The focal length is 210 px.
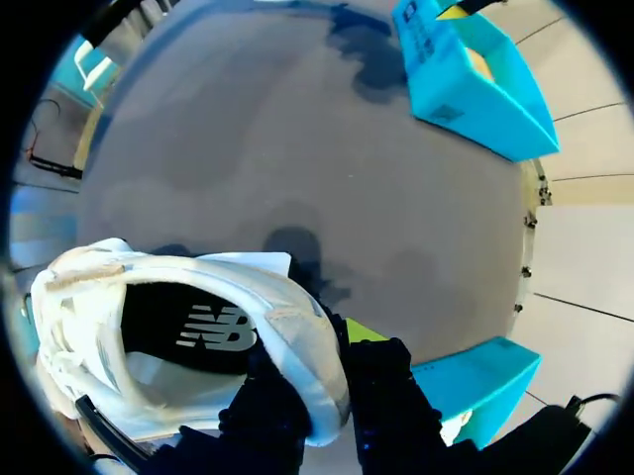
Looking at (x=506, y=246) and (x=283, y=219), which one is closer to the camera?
(x=283, y=219)

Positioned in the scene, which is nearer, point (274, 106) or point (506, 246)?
point (274, 106)

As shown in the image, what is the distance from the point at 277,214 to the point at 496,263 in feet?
1.318

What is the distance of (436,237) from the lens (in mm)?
283

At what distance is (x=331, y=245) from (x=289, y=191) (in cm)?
8.4

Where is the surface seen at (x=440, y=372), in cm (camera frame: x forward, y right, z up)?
(26.2, 18.0, -21.4)

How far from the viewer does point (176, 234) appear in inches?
8.71

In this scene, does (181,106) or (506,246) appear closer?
(181,106)

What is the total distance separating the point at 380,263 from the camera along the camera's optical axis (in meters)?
0.270

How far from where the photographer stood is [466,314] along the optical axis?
1.007 ft

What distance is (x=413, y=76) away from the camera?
0.238 meters

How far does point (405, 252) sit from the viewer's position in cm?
27.5

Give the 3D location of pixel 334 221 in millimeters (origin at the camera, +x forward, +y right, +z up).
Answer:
(256, 4, 28)

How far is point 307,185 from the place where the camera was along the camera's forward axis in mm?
247

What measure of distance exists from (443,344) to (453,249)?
0.566 ft

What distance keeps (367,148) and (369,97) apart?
0.298ft

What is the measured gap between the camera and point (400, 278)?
277 millimetres
